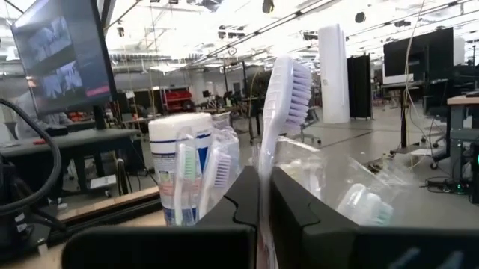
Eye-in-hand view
Break down the path from the hand to the wrapped white toothbrush near [284, 97] into its three gripper-frame parts.
[1] right by 7 mm, down by 36 mm, forward by 0 mm [2] right by 7 mm, up by 36 mm, forward by 0 mm

2

